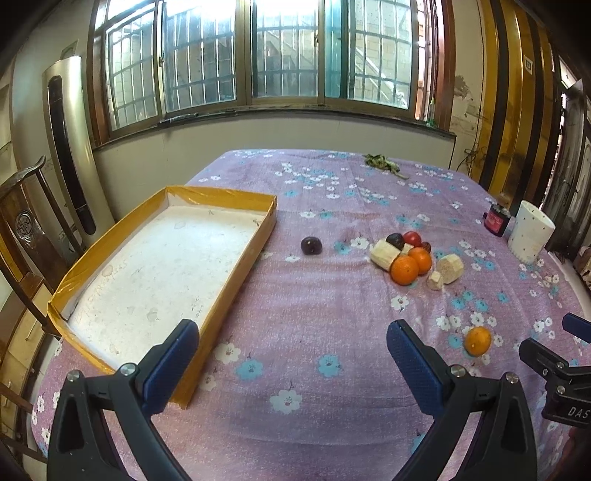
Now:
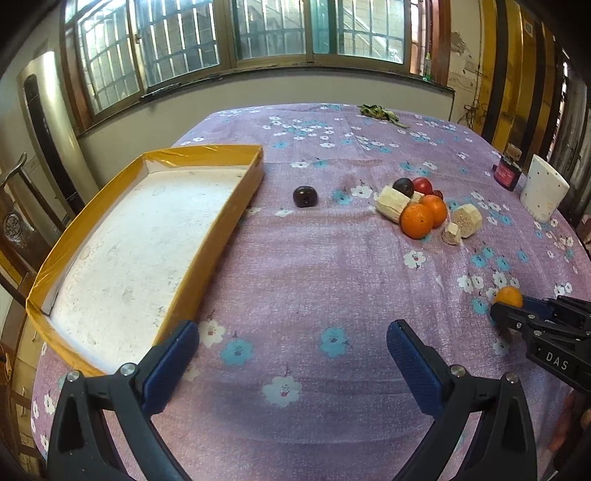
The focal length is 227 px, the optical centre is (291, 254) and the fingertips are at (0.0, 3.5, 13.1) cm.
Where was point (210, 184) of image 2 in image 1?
[228, 225]
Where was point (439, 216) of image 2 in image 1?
[424, 266]
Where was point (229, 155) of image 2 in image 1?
[247, 201]
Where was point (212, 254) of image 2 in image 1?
[234, 290]
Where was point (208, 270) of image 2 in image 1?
[229, 303]
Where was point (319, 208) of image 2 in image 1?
[322, 257]
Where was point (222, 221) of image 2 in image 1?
[242, 263]
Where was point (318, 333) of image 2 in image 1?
[317, 358]
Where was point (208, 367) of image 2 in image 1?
[225, 380]
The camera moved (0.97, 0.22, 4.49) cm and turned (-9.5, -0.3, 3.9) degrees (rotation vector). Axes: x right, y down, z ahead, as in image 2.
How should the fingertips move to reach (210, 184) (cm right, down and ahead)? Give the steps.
In image 1: (228, 225)
Lens distortion: too large to triangulate
Estimated depth ≈ 29.1 cm
Right of the camera ≈ -11.3 cm
Down from the camera ≈ -9.8 cm
From the fingertips = (right, down, depth) − fingertips = (-11.3, -9.8, 29.1) − (0.0, 3.5, 13.1) = (-11.3, -13.3, 16.0) cm
Between the fingers? no
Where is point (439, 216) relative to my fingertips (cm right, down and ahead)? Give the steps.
In image 1: (424, 266)
Lens distortion: too large to triangulate
Estimated depth ≈ 20.2 cm
Right of the camera ≈ 15.6 cm
Down from the camera ≈ -4.1 cm
From the fingertips = (right, down, depth) − fingertips = (15.6, -4.1, 20.2) − (0.0, 3.5, 13.1) = (15.6, -7.6, 7.1) cm
Between the fingers? no
